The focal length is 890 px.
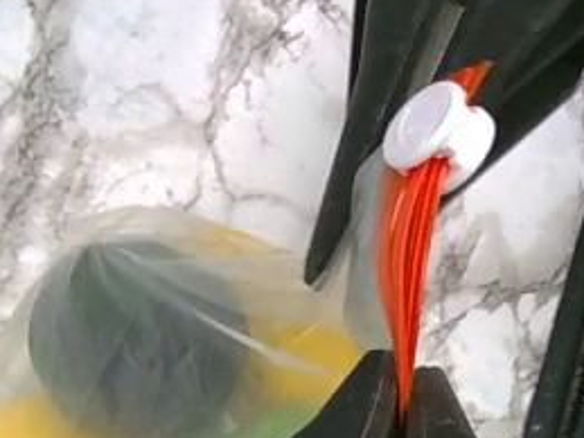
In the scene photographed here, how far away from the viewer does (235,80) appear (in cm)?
44.0

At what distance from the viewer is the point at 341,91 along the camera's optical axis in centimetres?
45.5

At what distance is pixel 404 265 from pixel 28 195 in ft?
0.939

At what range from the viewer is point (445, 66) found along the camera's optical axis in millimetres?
150

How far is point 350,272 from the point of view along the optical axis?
6.31 inches

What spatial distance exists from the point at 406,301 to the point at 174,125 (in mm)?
298

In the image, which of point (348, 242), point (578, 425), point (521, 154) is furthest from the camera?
point (521, 154)

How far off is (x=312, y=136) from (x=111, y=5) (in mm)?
110

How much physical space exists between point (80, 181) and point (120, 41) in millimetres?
73

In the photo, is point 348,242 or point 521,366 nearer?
point 348,242

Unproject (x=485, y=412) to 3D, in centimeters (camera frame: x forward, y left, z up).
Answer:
(11.2, -2.5, -2.5)

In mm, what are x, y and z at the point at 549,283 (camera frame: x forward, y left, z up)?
(452, -135, -34)

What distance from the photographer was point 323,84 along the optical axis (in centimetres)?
45.3

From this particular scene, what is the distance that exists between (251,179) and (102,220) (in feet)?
0.230

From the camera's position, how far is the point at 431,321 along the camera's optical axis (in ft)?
1.397

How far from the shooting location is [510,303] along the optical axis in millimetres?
441

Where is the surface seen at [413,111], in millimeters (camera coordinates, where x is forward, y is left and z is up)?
(142, -20, 17)

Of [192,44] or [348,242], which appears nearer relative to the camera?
[348,242]

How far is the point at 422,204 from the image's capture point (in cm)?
13.7

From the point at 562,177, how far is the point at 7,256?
0.284 metres

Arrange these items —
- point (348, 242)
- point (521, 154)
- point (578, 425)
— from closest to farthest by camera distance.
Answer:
point (348, 242), point (578, 425), point (521, 154)

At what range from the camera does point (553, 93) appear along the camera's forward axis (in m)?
0.192
